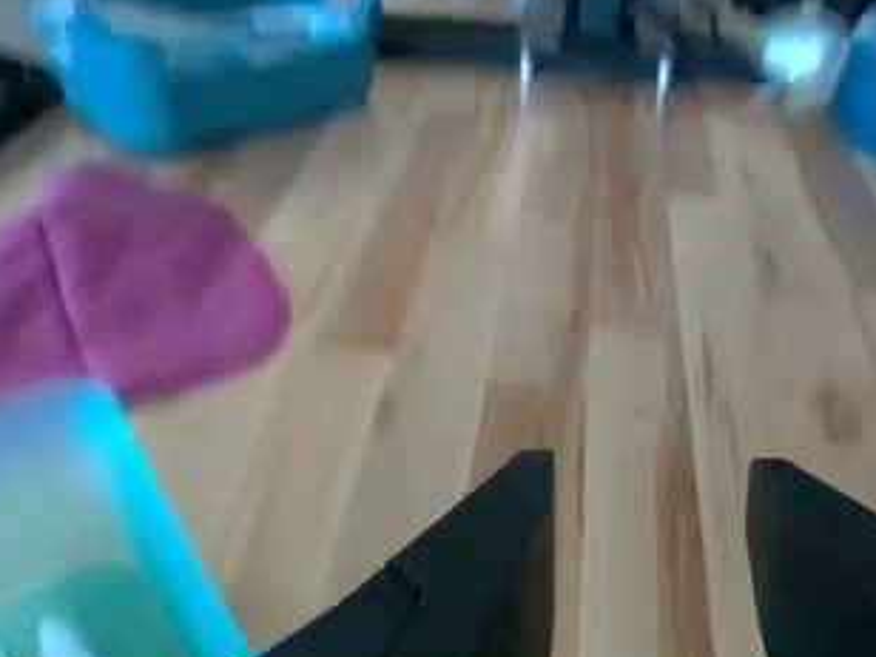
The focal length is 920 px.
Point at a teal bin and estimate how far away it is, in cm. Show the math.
Pixel: (172, 98)
Edges: (58, 73), (372, 24)
Span in the image = sqrt((372 - 58)**2 + (73 - 24)**2) = 318 px
True span ~ 19.5 cm
Distance from the camera = focal length * true span / span in the image = 920 * 19.5 / 318 = 56.4 cm
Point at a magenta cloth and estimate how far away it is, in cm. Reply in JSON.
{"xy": [120, 291], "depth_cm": 43.2}
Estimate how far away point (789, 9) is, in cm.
35.2
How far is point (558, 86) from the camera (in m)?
0.709
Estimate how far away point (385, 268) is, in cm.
47.7
